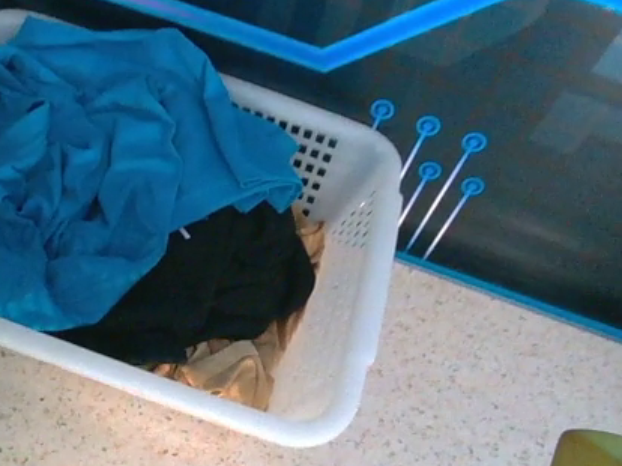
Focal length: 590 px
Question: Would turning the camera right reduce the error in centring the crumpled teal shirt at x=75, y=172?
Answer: no

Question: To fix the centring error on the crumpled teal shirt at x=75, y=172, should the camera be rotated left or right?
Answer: left

